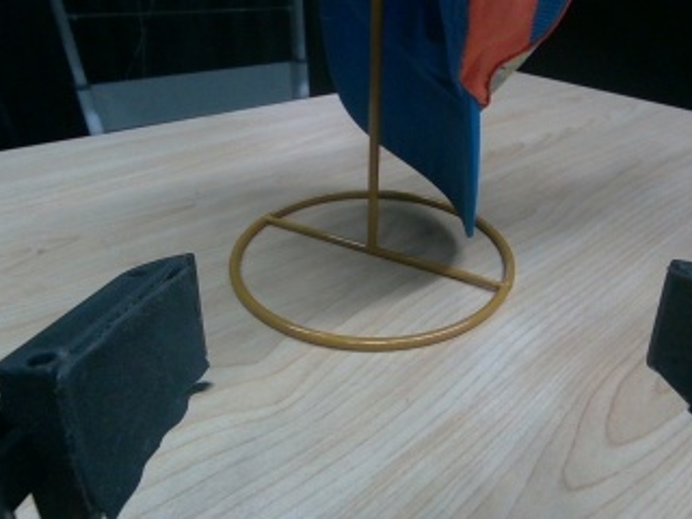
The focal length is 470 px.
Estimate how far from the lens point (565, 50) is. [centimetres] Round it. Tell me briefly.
Looks like 145 centimetres.
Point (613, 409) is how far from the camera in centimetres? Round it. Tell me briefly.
Looks like 18 centimetres.
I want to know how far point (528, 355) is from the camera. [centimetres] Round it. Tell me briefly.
20 centimetres from the camera.
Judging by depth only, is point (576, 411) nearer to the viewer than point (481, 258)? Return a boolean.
True
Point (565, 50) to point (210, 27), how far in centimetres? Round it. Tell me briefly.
About 129 centimetres apart.
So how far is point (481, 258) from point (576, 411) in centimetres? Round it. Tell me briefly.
roughly 11 centimetres
